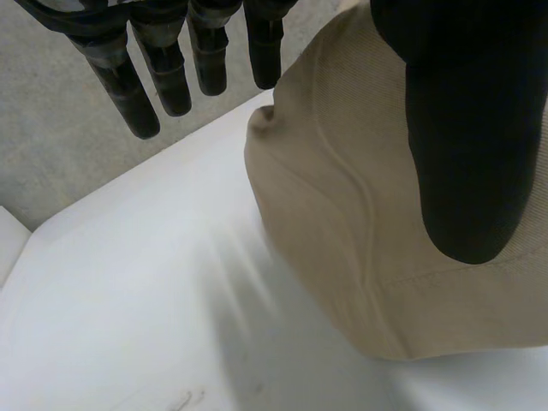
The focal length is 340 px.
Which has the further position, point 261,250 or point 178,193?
point 178,193

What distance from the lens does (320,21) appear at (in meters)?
0.715

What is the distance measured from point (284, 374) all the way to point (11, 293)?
458 millimetres

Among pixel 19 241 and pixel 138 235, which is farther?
pixel 19 241

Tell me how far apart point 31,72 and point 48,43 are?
2.29 inches

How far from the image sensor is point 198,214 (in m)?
0.394

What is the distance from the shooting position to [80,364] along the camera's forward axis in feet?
0.911

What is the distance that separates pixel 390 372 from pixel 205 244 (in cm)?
21.5

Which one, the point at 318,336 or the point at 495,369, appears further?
the point at 318,336

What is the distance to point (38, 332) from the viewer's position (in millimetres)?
347

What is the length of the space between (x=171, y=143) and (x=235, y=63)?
209mm

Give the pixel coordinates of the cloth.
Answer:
[342,232]

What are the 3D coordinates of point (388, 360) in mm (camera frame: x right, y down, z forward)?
(60, 80, 177)

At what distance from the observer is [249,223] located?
0.335 metres

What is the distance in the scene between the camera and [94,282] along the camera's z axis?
0.376 metres

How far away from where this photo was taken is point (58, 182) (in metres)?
0.654

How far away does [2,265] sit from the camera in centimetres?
52.9

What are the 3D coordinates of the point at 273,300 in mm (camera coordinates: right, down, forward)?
(-1, 66, 241)
